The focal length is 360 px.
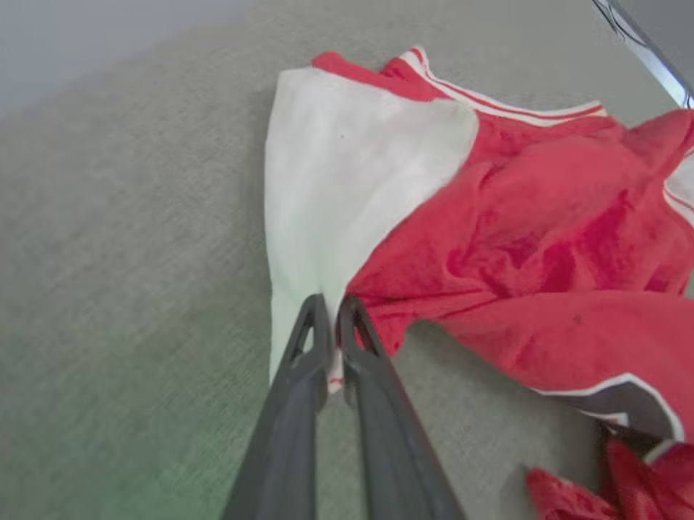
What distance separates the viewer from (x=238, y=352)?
13.8 centimetres

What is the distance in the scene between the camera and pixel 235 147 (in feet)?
0.55

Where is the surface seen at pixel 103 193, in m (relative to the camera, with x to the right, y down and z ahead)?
(-0.102, -0.028, 0.143)

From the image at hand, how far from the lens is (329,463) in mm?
132

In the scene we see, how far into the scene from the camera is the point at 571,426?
18.0 centimetres

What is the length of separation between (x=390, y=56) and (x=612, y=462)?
0.26m

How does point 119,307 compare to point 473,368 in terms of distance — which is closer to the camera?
point 119,307

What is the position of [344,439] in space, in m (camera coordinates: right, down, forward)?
(-0.001, 0.069, 0.138)

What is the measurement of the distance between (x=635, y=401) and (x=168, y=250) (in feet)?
0.66

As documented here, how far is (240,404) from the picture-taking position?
0.13 m

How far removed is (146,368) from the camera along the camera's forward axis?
0.416 ft

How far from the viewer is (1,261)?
0.12 m

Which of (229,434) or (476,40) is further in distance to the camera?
(476,40)

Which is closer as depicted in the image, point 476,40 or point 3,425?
point 3,425

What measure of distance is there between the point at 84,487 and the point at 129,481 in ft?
0.04

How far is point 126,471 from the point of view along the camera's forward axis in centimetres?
11.6

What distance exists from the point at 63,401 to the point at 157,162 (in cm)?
10.1
